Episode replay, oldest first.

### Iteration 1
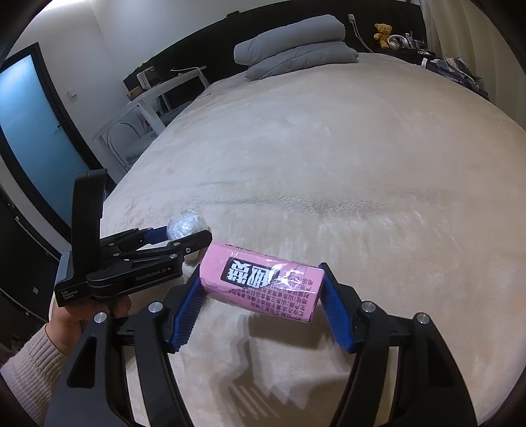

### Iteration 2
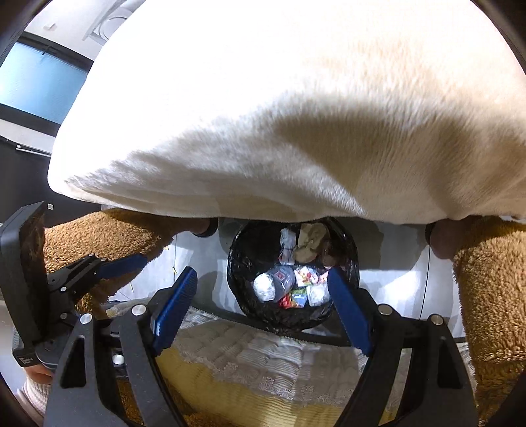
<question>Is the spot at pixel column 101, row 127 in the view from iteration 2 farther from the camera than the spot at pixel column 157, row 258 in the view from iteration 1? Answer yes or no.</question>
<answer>No.</answer>
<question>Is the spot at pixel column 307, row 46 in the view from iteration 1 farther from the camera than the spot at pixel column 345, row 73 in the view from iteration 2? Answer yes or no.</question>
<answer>Yes.</answer>
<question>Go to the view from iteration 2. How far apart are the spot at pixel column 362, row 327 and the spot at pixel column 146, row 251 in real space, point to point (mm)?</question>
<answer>About 345mm.</answer>
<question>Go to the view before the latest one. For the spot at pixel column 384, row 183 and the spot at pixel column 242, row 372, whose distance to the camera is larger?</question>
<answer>The spot at pixel column 384, row 183.</answer>
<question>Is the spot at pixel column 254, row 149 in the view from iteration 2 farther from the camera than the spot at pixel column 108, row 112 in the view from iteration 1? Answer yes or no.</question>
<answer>No.</answer>
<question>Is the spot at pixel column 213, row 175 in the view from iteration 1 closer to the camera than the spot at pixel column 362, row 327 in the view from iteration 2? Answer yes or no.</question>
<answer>No.</answer>
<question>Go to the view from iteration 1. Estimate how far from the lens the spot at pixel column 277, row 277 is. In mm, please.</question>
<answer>About 90mm.</answer>
